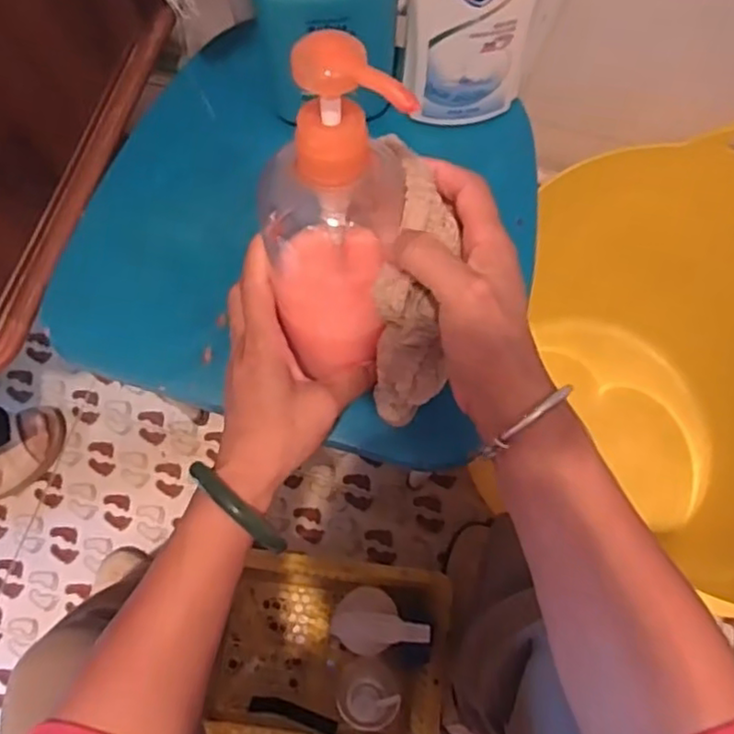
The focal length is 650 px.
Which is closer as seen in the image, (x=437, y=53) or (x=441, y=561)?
(x=437, y=53)

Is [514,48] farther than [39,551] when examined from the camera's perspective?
No

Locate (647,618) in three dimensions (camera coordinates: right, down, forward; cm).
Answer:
(13.3, 11.9, 31.0)

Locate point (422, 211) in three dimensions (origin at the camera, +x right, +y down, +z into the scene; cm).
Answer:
(3.0, -8.3, 34.7)

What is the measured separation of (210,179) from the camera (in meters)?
0.558

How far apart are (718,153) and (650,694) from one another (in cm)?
59.4

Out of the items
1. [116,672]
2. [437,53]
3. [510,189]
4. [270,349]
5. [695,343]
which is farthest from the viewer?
[695,343]

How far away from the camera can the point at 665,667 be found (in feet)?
1.001

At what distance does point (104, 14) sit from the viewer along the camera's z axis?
2.139 ft

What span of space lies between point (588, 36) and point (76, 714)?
68.1 cm

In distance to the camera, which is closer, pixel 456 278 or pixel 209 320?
pixel 456 278

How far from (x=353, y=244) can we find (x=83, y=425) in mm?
656

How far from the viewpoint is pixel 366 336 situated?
0.434 metres

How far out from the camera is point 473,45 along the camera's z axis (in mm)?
484

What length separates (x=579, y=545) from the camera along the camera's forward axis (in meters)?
0.318

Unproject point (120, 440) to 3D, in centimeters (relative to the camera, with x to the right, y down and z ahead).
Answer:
(-34.5, 10.3, 91.6)

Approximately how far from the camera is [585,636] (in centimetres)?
32.5

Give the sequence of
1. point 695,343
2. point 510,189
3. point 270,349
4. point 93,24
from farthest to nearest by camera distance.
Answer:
point 695,343
point 93,24
point 510,189
point 270,349

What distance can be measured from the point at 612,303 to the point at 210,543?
692 millimetres

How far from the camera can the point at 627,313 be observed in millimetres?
880

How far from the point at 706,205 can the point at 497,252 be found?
1.696ft

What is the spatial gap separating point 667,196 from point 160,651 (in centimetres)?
71.3

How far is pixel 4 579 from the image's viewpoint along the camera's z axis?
2.819 ft
